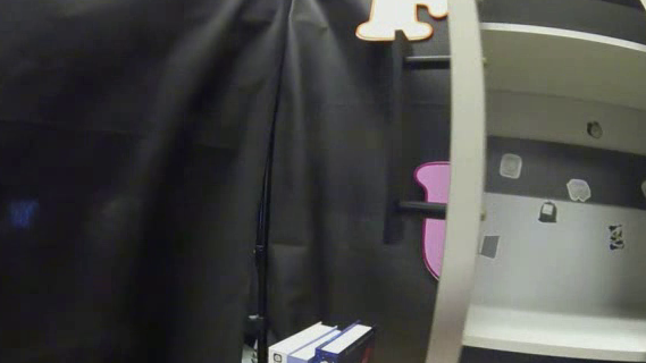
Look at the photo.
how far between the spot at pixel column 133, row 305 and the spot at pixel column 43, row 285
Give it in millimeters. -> About 177 mm, straight-line.
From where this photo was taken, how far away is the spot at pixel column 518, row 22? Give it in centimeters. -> Somewhere near 58.2 cm.
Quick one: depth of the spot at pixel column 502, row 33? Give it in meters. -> Roughly 0.418 m from the viewpoint.
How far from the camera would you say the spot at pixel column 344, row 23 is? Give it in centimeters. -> About 80.0 cm.
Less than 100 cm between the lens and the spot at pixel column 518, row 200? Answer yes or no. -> Yes
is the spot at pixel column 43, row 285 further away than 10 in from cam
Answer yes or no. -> Yes
